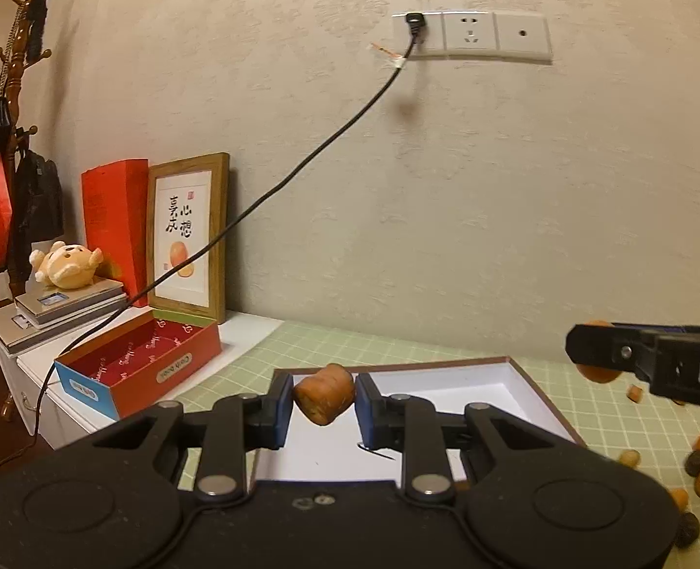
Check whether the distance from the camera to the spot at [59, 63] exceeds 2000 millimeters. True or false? false
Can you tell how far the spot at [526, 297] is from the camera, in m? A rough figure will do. approximately 0.55 meters
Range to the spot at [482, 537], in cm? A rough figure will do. approximately 4 centimeters
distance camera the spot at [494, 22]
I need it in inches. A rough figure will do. approximately 17 inches
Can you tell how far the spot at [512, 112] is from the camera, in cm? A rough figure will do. approximately 48 centimeters
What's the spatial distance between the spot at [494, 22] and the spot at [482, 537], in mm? approximately 635 millimeters
